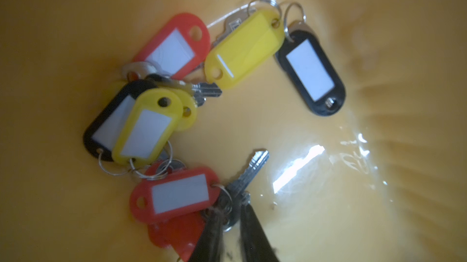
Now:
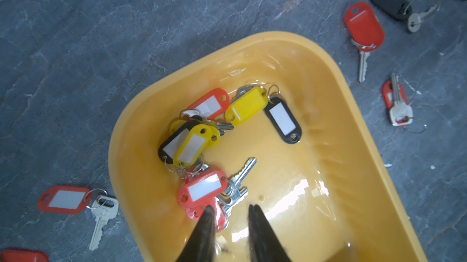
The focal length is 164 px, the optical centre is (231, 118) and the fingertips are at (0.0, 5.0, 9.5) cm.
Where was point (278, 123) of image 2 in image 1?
[302, 79]
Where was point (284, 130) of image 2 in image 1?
[313, 91]
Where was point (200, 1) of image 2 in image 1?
out of view
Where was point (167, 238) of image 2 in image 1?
out of view
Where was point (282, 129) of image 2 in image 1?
[310, 89]
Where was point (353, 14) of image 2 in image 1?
out of view
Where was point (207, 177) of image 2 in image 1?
[184, 180]
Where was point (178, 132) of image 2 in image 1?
[116, 103]
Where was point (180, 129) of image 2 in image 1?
[118, 97]
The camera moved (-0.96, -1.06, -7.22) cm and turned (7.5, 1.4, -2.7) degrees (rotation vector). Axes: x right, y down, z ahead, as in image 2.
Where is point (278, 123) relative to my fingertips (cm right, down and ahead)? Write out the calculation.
Match in image 1: (302, 79)
Lens distortion: small
Without the rotation = (302, 79) rotated by (-7.5, -1.4, 2.7) degrees = (297, 105)
Disparity in x = 297 - 278 = 19 px
Pixels from centre = 297 - 231 = 66 px
Depth = (focal length * move right - pixels from centre * move ahead) / disparity = (164 * (-0.96) - 66 * (-7.22)) / 19 = (-157.44 - (-476.52)) / 19 = 319.08 / 19 = 16.8 cm
Right of the camera = (x - centre x) * depth / focal length = (278 - 231) * 16.8 / 164 = 4.8 cm
Down from the camera = (y - centre y) * depth / focal length = (123 - 118) * 16.8 / 164 = 0.5 cm
From the fingertips = (right, down, depth) - fingertips = (4.8, 0.5, 16.8) - (0.0, 5.0, 9.5) = (4.8, -4.5, 7.3) cm
If I closed now, would that point be between the fingertips? no
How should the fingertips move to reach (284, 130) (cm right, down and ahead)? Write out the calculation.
Match in image 1: (313, 91)
Lens distortion: small
Without the rotation = (313, 91) rotated by (-7.5, -1.4, 2.7) degrees = (308, 117)
Disparity in x = 308 - 284 = 24 px
Pixels from centre = 308 - 231 = 77 px
Depth = (focal length * move right - pixels from centre * move ahead) / disparity = (164 * (-0.96) - 77 * (-7.22)) / 24 = (-157.44 - (-555.94)) / 24 = 398.5 / 24 = 16.6 cm
Right of the camera = (x - centre x) * depth / focal length = (284 - 231) * 16.6 / 164 = 5.4 cm
Down from the camera = (y - centre y) * depth / focal length = (130 - 118) * 16.6 / 164 = 1.2 cm
From the fingertips = (right, down, depth) - fingertips = (5.4, 1.2, 16.6) - (0.0, 5.0, 9.5) = (5.4, -3.8, 7.1) cm
If I closed now, would that point be between the fingertips? no
